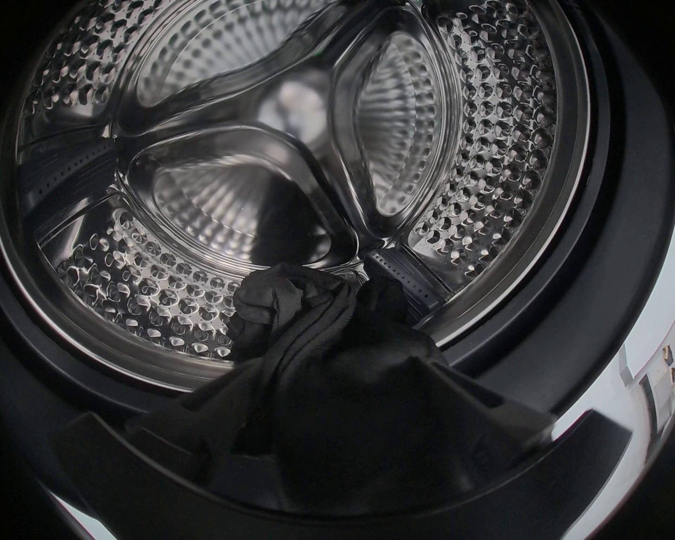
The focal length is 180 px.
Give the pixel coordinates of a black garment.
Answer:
(330, 366)

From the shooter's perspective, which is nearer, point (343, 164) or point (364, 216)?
point (343, 164)

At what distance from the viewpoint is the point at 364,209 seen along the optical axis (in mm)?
280

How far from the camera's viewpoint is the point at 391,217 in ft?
1.00

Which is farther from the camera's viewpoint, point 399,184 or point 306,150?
point 399,184

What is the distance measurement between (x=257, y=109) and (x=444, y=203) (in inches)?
11.60

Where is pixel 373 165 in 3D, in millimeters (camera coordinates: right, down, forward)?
(54, -152, 242)

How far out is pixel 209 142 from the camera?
0.17 metres

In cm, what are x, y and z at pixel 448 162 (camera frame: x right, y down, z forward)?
(18.6, -18.0, 24.9)

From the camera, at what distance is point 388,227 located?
1.023ft

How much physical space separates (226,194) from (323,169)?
13.7cm

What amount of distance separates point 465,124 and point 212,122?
0.35 m

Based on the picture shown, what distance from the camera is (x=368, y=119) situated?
19.6 cm

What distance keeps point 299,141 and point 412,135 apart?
18.0 centimetres

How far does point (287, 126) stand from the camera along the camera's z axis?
0.590 ft

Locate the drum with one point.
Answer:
(211, 105)

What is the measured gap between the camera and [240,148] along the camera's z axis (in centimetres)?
18.4

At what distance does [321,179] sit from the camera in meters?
0.23
